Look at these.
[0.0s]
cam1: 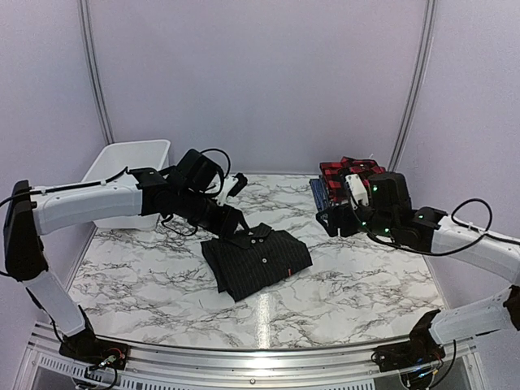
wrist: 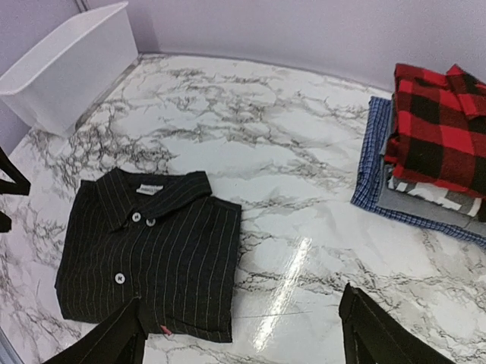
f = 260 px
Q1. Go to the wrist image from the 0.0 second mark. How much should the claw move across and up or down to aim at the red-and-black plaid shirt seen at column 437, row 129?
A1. 21 centimeters to the right and 4 centimeters up, roughly.

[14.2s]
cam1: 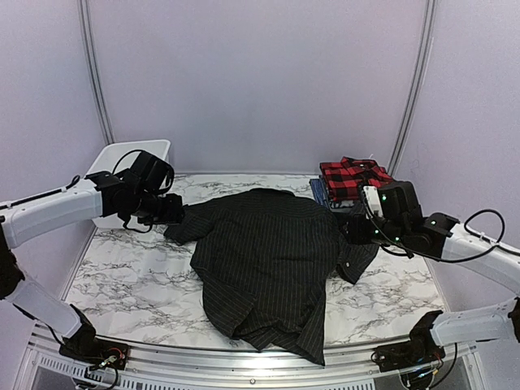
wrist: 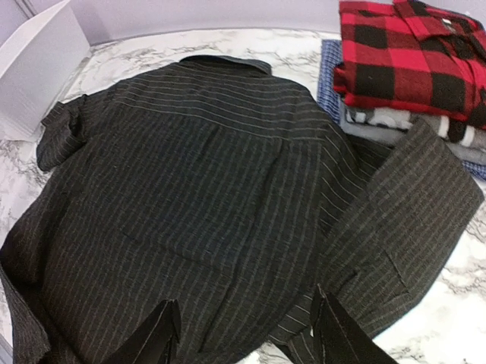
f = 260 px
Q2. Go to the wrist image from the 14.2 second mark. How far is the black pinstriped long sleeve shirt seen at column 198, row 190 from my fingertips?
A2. Something like 22 centimeters.

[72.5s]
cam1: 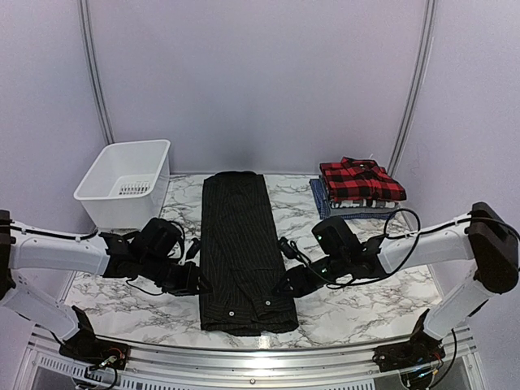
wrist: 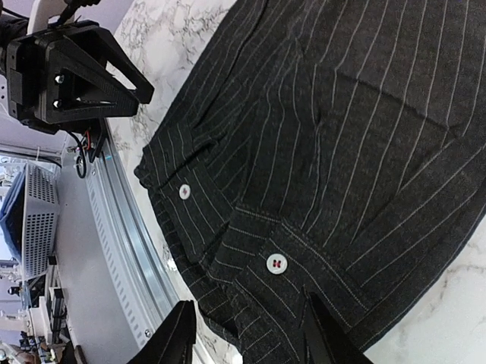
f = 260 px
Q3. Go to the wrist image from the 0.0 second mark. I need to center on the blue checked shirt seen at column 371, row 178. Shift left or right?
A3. I'd say right.

